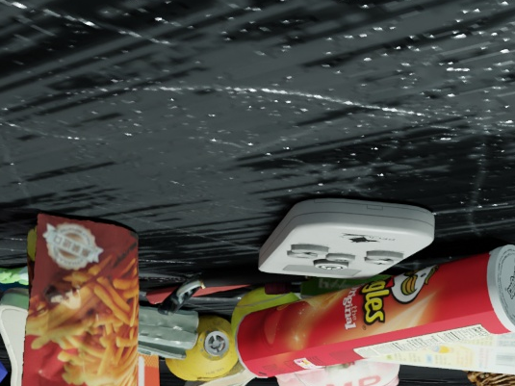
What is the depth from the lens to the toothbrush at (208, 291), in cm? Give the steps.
Opposite edges: (147, 301), (258, 284)
Real size parallel to the image plane ≈ 9.2 cm
Size in pixels = √((258 - 147)² + (301 - 284)²) = 112 px
Focal length ≈ 880 px
Distance = focal length · real size / size in pixels = 880 · 9.2 / 112 = 72.3 cm
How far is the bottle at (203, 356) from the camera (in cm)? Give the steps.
Opposite edges: (166, 359), (239, 359)
Real size parallel to the image plane ≈ 8.3 cm
Size in pixels = 239 - 166 = 73 px
Distance = focal length · real size / size in pixels = 880 · 8.3 / 73 = 100.1 cm
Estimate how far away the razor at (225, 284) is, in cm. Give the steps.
Opposite edges: (149, 302), (304, 277)
Real size parallel to the image plane ≈ 11.7 cm
Size in pixels = √((304 - 149)² + (302 - 277)²) = 157 px
Distance = focal length · real size / size in pixels = 880 · 11.7 / 157 = 65.6 cm
